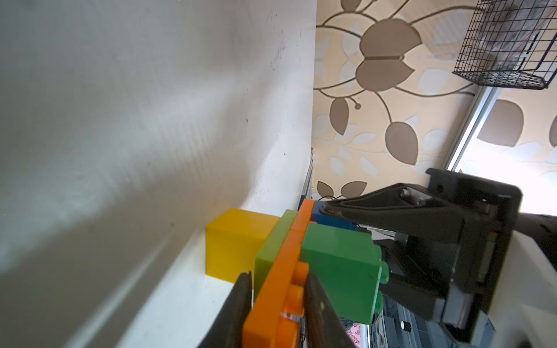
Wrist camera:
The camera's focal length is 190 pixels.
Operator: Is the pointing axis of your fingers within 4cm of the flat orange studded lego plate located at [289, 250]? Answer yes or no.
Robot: Yes.
